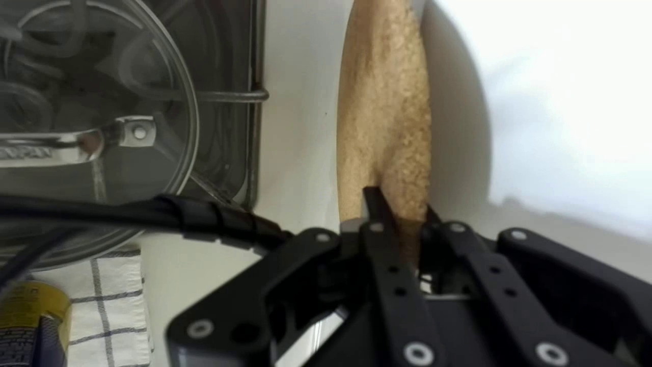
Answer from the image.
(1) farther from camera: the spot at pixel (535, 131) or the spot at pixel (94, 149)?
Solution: The spot at pixel (94, 149).
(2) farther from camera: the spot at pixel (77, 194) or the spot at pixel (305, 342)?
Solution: The spot at pixel (305, 342).
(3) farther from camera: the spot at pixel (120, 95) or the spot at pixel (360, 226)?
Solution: The spot at pixel (120, 95).
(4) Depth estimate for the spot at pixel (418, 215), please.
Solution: 146 mm.
